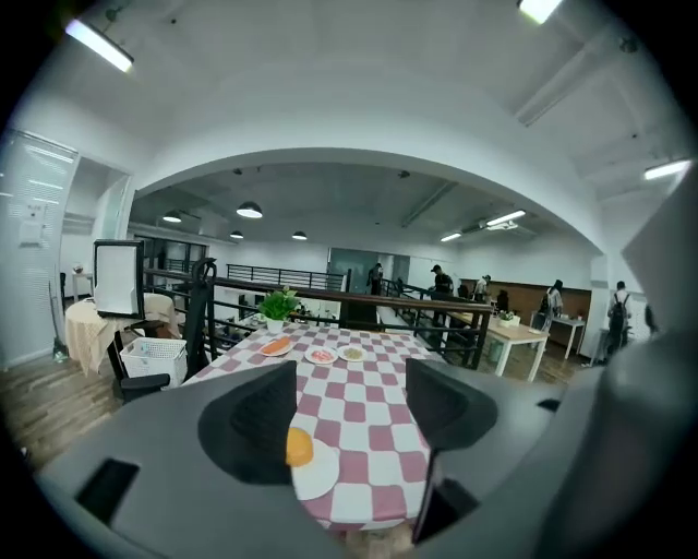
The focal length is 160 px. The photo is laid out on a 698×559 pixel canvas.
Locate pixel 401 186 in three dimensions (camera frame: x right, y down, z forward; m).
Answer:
(1.297, -2.400, 3.692)

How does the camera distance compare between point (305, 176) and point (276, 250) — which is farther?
point (276, 250)

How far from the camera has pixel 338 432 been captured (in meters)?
0.34

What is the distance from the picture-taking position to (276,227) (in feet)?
20.27

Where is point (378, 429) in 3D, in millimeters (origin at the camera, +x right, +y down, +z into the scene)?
(79, 404, 356)

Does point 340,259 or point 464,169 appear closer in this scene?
point 464,169

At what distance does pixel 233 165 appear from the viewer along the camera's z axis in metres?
1.27

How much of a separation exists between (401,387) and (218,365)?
0.72 meters

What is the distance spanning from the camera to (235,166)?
1287 millimetres

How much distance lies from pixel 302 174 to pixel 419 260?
4.93 metres

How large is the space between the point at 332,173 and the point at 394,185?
5.088 feet

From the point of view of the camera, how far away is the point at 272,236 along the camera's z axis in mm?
6275

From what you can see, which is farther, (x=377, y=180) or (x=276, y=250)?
(x=276, y=250)

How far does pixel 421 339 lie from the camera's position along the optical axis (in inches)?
106.45

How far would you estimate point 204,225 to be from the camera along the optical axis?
4.31 meters

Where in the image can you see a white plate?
[326,477]

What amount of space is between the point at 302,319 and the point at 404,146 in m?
1.65

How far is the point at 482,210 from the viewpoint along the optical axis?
3.74 m
